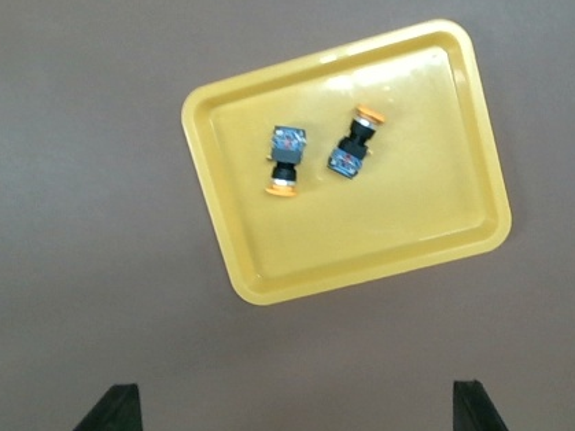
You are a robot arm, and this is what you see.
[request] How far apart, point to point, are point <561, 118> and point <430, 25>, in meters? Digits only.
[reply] 0.183
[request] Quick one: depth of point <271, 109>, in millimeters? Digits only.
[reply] 624
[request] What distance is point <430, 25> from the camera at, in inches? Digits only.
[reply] 22.0
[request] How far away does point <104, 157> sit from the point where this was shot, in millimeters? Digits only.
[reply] 666
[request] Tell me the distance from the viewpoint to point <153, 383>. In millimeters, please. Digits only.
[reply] 712
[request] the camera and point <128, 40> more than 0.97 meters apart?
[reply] No
